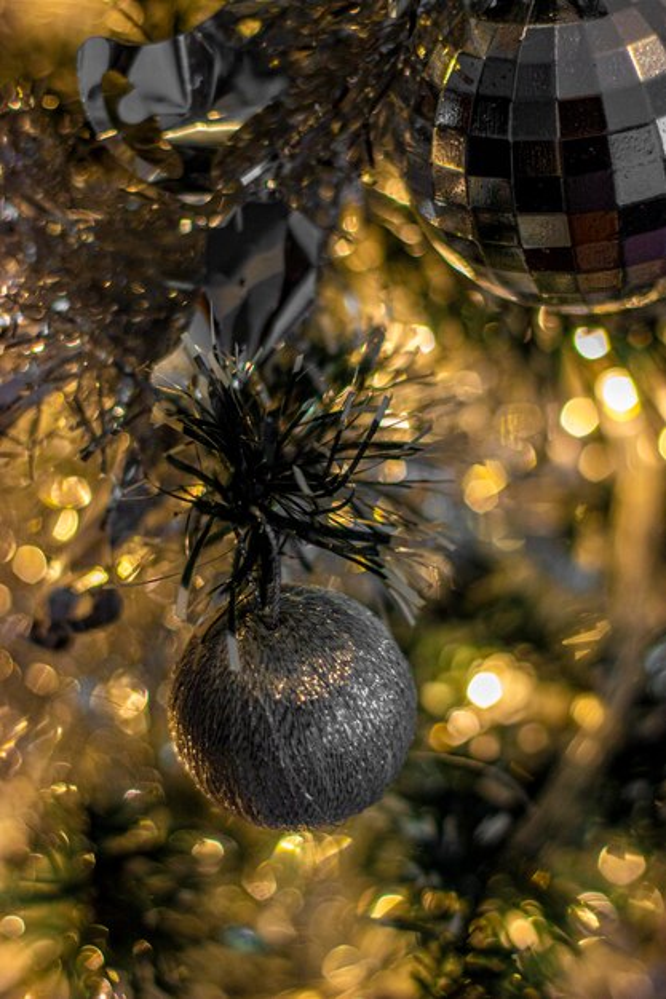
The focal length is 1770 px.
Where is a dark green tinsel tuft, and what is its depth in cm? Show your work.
Pixel: (293, 473)
Edge pixels: (165, 409), (417, 533)
Size in the image = √((417 − 165)² + (533 − 409)²) = 281 px
Actual size ≈ 7.0 cm
Distance = focal length × actual size / size in the image = 1770 × 7.0 / 281 = 44.1 cm
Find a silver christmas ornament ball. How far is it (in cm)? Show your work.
Pixel: (294, 712)
Edge pixels: (179, 754), (409, 671)
Size in the image = √((409 − 179)² + (754 − 671)²) = 245 px
Actual size ≈ 5.9 cm
Distance = focal length × actual size / size in the image = 1770 × 5.9 / 245 = 42.6 cm
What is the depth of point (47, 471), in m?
0.500
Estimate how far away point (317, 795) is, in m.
0.430
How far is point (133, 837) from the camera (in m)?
0.520
